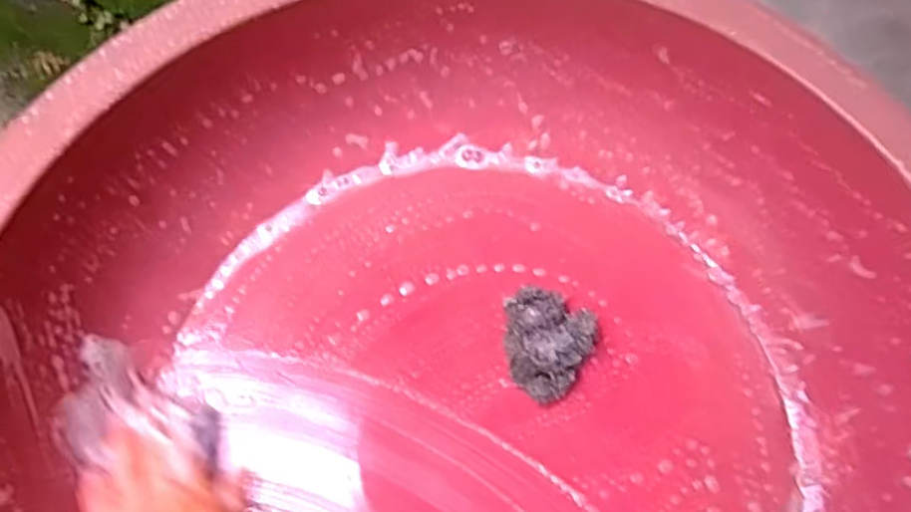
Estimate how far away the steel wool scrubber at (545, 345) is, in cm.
52.4
